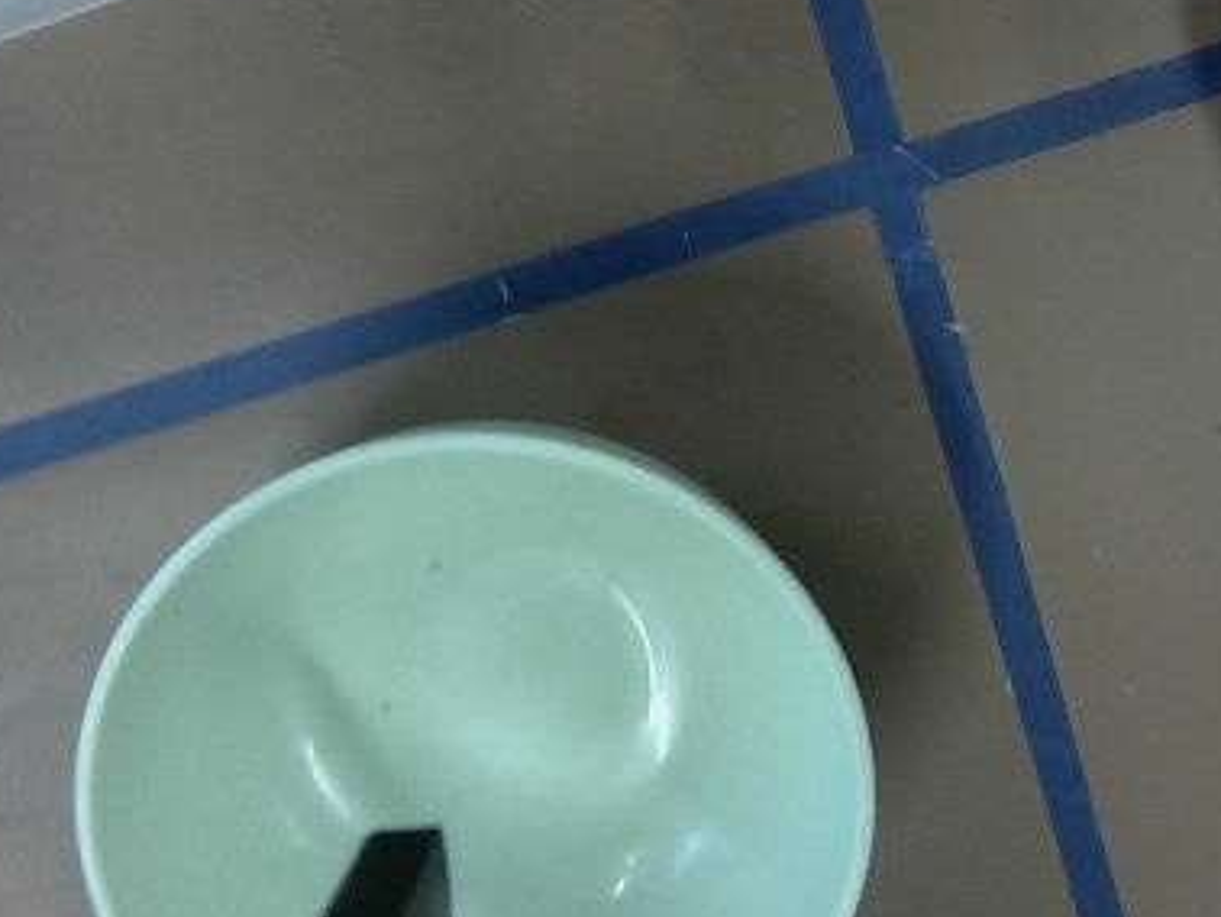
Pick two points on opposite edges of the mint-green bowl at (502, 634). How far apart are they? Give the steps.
Actual size ≈ 13.2 cm
Edge pixels: (79, 755), (867, 755)
Apparent size = 867 - 79 = 788 px
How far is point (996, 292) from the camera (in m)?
0.30
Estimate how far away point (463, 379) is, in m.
0.30
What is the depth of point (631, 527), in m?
0.28
